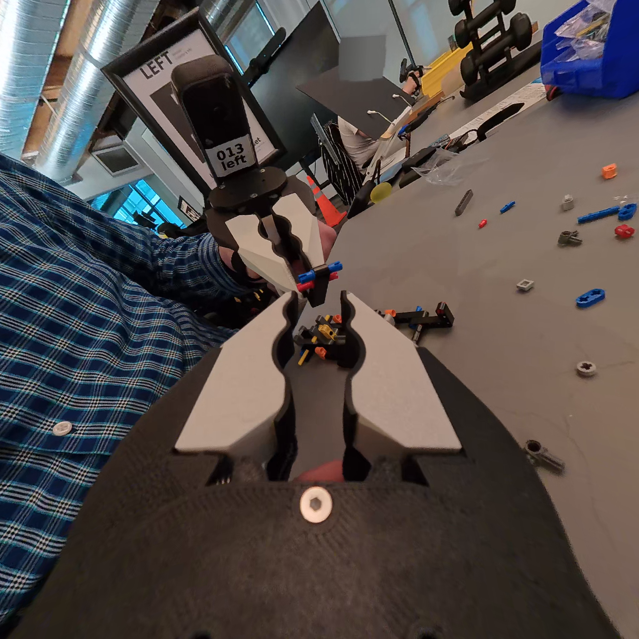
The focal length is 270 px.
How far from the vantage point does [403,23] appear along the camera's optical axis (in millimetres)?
3617

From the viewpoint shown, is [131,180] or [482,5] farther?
[131,180]

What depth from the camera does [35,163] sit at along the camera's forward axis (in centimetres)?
365.8

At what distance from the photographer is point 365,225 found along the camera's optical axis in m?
0.576

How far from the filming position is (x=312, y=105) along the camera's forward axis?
317.5cm

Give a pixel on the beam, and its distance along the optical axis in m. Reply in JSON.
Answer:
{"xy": [319, 287], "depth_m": 0.149}

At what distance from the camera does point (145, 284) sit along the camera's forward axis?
0.384 m

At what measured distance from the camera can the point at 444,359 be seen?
8.23 inches

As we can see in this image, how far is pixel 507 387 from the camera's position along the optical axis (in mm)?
167

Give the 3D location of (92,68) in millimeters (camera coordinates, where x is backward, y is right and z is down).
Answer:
(-2852, -2420, -2675)

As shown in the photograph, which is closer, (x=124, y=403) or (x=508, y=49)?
(x=124, y=403)

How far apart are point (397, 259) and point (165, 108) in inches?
24.48

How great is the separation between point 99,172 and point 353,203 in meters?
5.796

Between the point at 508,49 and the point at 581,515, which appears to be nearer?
the point at 581,515

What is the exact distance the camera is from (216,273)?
1.130 feet

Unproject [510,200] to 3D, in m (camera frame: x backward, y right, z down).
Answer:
(-0.317, 0.226, -0.141)

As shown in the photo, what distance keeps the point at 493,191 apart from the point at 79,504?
518 millimetres

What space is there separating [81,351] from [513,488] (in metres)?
0.289
